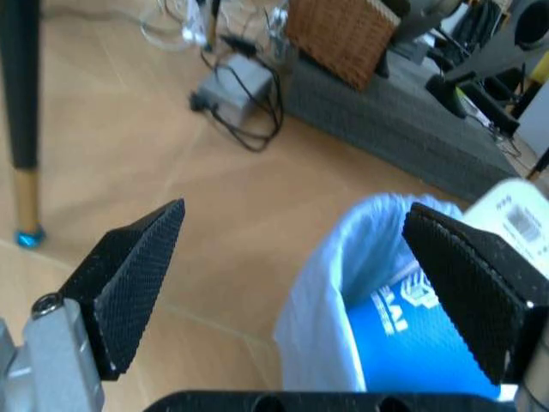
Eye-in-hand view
The surface at (232, 82) is how far from the surface at (24, 37)? Report lengths in cm. Reply in plain English.
Answer:
The distance separating the surface at (24, 37) and the surface at (232, 82) is roughly 52.0 centimetres.
Say the depth of the surface at (232, 82). Report lengths in cm. Reply in plain English.
Answer:
The camera is separated from the surface at (232, 82) by 75.8 centimetres.
Estimate depth: the surface at (162, 99). Report lengths in cm. Reply in plain English.
Answer:
Along the camera's viewing axis, the surface at (162, 99) is 70.3 centimetres out.
